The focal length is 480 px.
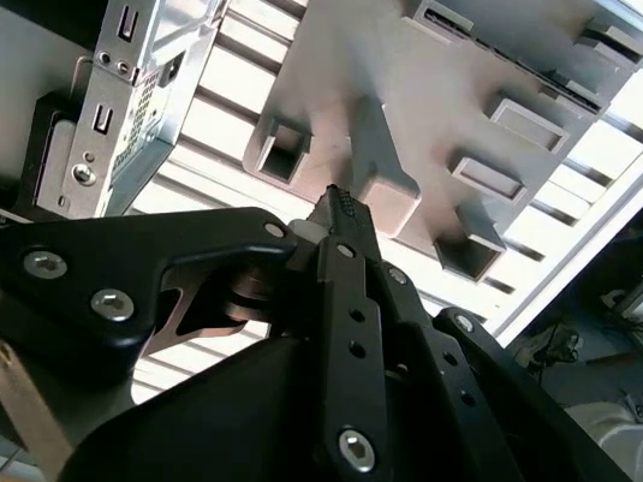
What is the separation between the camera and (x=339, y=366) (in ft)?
0.263

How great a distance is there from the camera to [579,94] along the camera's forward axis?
1.026ft

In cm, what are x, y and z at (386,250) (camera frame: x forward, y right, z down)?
(41.0, 5.5, 0.8)

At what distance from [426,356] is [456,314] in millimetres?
33

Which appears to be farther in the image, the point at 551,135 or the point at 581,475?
the point at 551,135

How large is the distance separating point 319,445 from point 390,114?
30.7 centimetres

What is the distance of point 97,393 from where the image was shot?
7.3 cm

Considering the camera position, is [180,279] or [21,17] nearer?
[180,279]

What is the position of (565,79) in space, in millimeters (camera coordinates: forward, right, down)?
(313, 158, -105)

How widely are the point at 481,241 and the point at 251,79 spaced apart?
203mm

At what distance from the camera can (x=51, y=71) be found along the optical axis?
0.182 m

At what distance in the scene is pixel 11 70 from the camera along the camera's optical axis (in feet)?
0.598

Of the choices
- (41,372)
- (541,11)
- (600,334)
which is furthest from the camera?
(600,334)

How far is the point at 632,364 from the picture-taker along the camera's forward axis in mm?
1275

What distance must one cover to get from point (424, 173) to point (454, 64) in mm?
81

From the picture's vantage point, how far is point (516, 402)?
0.343ft

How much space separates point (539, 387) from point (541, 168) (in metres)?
0.293

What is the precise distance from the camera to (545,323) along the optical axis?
1.467 m

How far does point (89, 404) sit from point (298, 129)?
30.0 cm

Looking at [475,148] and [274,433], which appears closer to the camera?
[274,433]

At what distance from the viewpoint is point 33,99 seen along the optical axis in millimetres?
188

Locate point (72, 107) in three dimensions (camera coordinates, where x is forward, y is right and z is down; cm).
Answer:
(18.5, -9.9, -5.3)

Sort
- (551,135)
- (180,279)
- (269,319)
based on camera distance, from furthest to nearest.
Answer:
(551,135) > (269,319) > (180,279)
